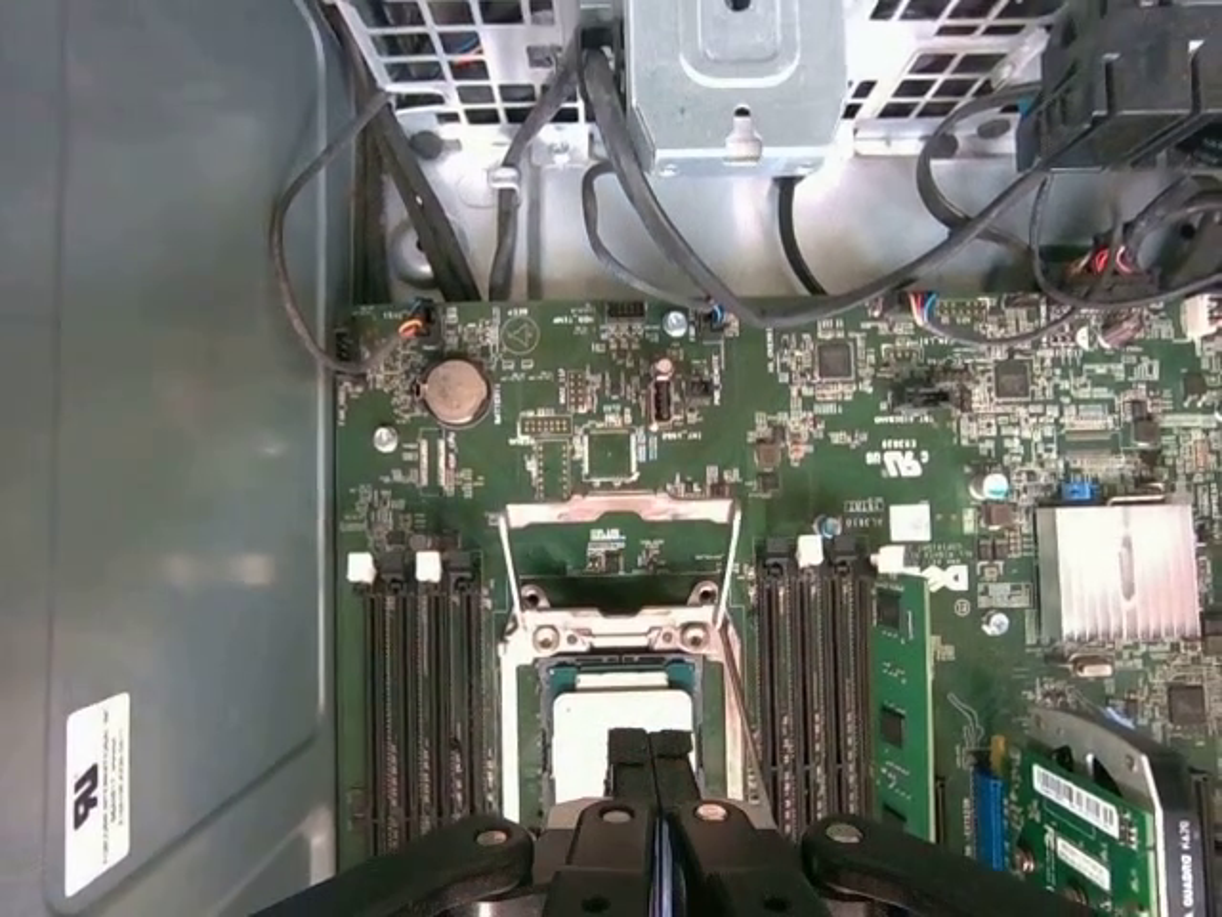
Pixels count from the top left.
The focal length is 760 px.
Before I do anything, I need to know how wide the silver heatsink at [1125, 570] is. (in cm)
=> 4.8
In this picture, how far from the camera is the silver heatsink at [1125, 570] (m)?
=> 0.233
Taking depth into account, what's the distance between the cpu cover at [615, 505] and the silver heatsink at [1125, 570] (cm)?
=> 16.0
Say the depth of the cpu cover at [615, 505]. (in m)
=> 0.242
